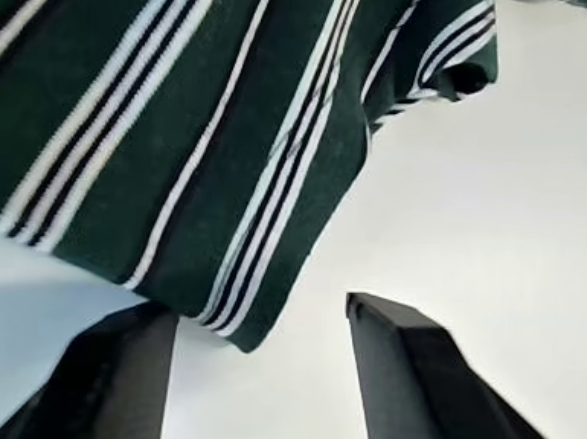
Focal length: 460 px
Find the distance between the spot at pixel [55, 133] and the spot at pixel [208, 331].
A: 2cm
B: 5cm
B

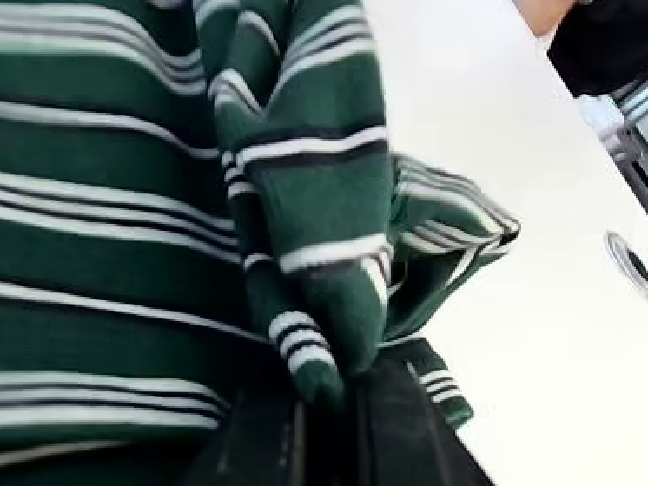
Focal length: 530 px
Find the distance between the spot at pixel [230, 84] and the spot at pixel [343, 47].
A: 5cm
B: 2cm
B

